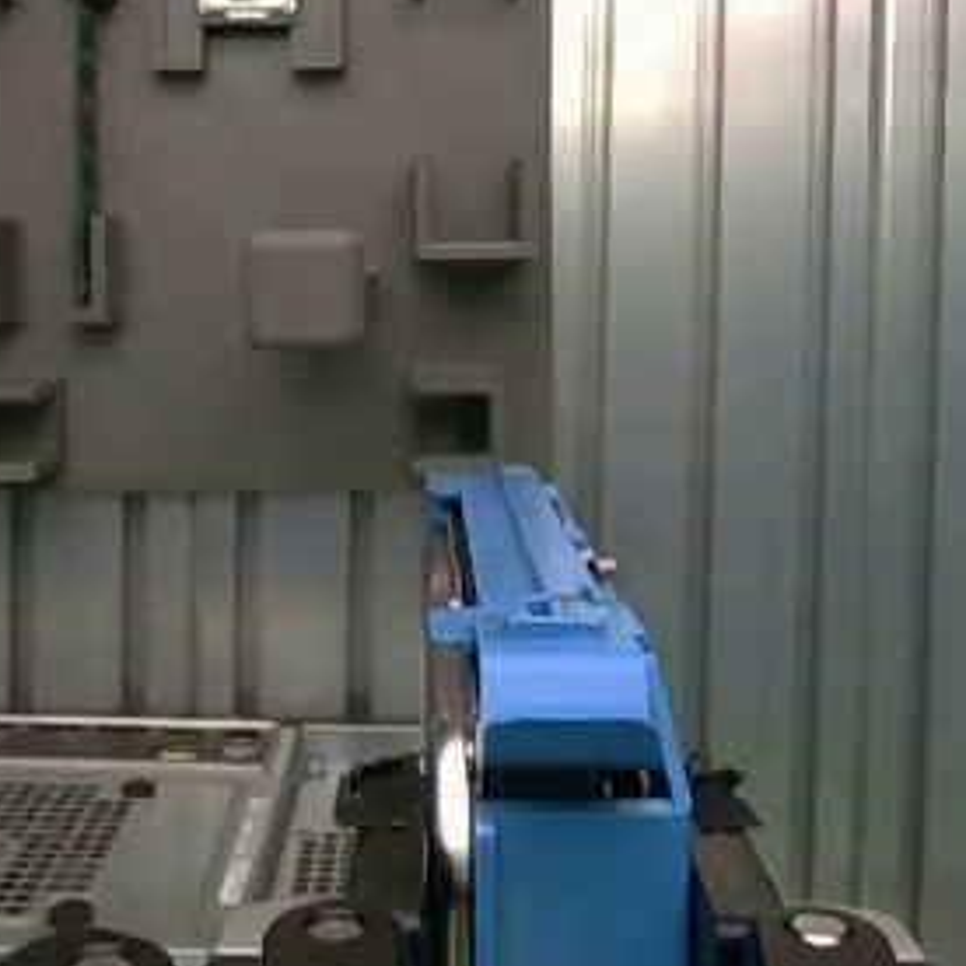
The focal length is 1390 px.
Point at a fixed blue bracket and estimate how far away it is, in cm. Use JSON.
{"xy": [582, 838], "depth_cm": 13.1}
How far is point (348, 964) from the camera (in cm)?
10.5
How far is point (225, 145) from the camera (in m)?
0.48
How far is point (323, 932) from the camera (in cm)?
11.1
